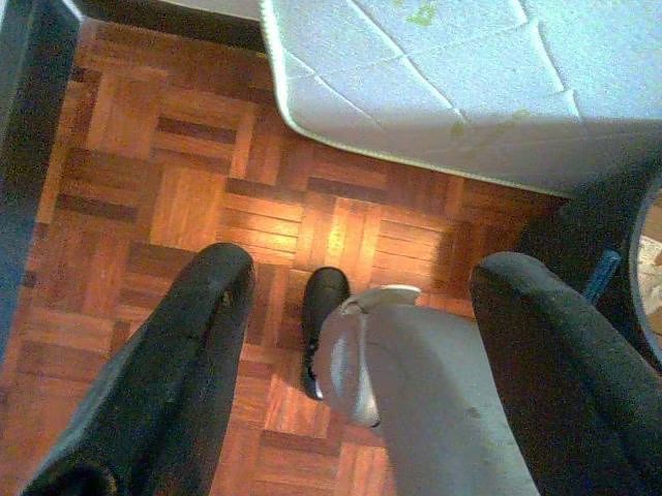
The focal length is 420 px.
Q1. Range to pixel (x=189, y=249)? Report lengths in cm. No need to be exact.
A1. ~64 centimeters.

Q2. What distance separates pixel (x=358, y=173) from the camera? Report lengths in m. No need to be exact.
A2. ~0.66 meters.

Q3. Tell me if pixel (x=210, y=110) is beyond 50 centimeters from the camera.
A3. Yes.

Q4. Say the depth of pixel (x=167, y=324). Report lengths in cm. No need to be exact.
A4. ~7 centimeters.

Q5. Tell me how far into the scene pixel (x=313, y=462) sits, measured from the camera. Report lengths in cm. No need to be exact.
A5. ~63 centimeters.

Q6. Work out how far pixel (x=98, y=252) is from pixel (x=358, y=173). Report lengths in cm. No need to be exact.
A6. ~41 centimeters.

